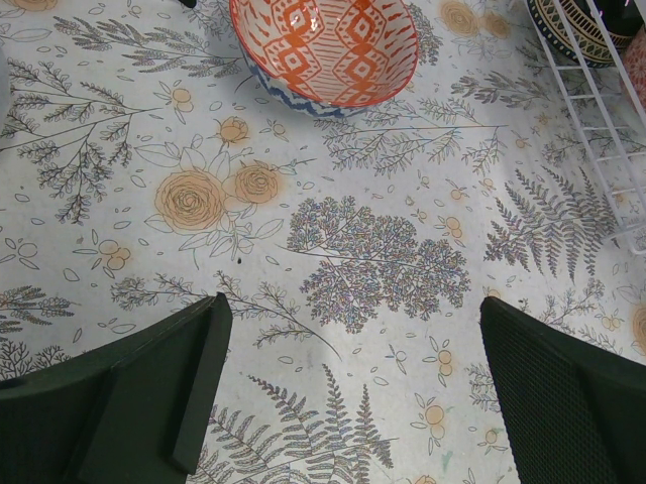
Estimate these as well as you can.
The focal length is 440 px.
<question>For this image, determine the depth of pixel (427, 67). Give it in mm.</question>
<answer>350 mm</answer>
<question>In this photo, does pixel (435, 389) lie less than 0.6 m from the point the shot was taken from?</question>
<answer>Yep</answer>
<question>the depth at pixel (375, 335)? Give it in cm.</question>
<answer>27.0 cm</answer>
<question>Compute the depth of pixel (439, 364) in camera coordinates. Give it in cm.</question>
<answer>27.5 cm</answer>
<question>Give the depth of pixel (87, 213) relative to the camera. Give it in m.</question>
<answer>0.248 m</answer>
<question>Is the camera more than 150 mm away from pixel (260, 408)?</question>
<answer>Yep</answer>
